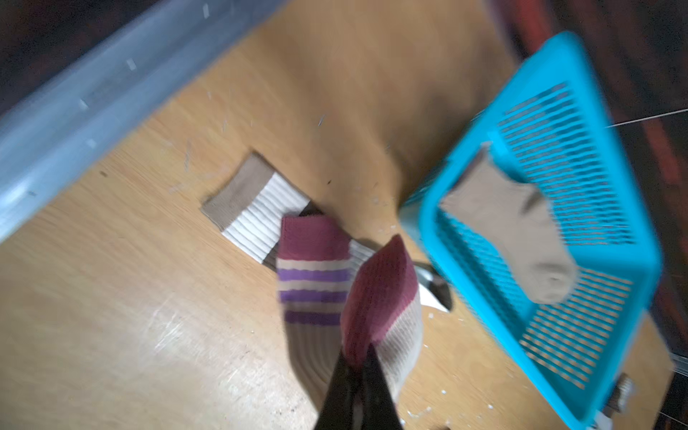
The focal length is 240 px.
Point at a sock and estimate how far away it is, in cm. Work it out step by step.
Pixel: (502, 208)
Opposite edges: (497, 249), (546, 201)
Span in the image = sqrt((546 - 497)^2 + (249 - 201)^2) = 69 px
True span: about 9.9 cm
Distance from the camera = focal length * true span / span in the image = 240 * 9.9 / 69 = 34.4 cm
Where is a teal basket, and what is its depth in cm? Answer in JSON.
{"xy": [545, 123], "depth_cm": 30.2}
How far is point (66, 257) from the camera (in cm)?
19.0
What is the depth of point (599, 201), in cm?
32.4
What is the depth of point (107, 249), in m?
0.199
